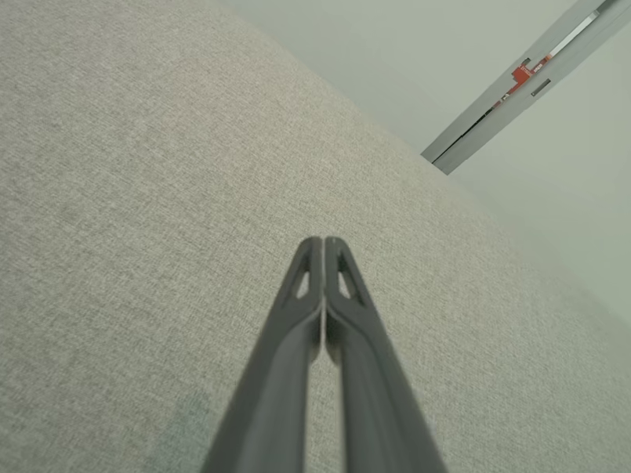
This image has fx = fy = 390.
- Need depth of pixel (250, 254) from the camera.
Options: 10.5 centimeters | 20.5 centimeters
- 20.5 centimeters
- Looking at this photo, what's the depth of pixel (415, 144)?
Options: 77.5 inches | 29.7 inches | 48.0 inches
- 29.7 inches
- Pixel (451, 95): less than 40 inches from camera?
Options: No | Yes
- Yes
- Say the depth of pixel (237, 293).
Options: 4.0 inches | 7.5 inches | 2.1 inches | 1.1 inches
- 7.5 inches
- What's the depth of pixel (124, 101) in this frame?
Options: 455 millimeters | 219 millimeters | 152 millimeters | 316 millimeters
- 219 millimeters
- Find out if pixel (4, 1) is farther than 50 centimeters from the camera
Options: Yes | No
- No
